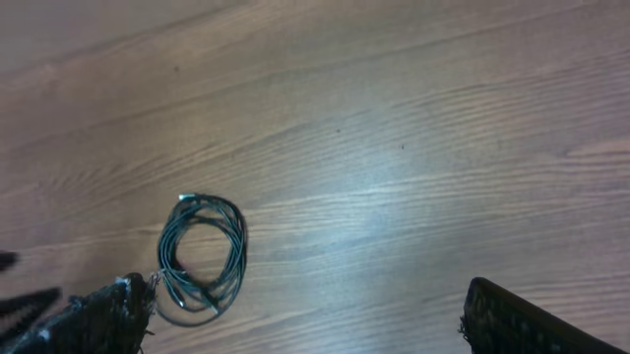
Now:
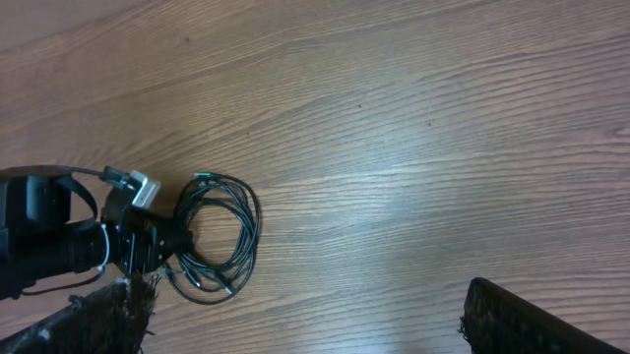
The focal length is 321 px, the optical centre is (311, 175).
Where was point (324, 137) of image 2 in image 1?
[306, 159]
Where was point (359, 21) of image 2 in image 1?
[337, 54]
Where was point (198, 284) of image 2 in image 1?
[183, 305]
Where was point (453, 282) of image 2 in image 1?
[429, 297]
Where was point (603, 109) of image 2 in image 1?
[553, 134]
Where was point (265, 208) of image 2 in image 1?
[250, 229]
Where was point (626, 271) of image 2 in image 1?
[582, 280]
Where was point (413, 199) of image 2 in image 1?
[390, 217]
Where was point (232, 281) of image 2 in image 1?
[219, 301]
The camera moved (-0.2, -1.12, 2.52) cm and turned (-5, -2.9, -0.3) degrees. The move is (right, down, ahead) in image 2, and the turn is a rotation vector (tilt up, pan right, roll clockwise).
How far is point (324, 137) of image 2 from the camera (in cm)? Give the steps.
Same point in image 1: (306, 159)
Lens distortion: small
Without the rotation = (306, 159) rotated by (5, 2.9, 0.3) degrees = (322, 131)
Disparity in y = 131 - 137 = -6 px, too small to triangulate
Depth: about 47.5 cm
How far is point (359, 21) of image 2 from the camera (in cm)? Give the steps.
Same point in image 1: (337, 54)
Lens distortion: small
Without the rotation = (337, 54) rotated by (5, 2.9, 0.3) degrees = (355, 20)
Disparity in x = 355 - 359 = -4 px, too small to triangulate
Depth: about 47.7 cm
